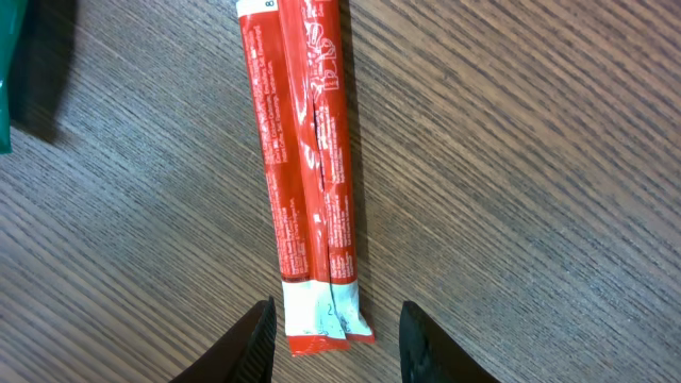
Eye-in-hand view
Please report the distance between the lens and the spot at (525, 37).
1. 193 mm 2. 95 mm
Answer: 2
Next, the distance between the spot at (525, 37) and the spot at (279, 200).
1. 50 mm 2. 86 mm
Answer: 2
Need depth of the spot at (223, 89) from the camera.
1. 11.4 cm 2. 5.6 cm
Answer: 1
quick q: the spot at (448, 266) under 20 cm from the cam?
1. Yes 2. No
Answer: 1
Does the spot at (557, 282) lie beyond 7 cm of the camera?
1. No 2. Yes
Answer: 2
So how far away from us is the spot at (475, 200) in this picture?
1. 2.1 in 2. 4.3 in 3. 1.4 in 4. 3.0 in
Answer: 2
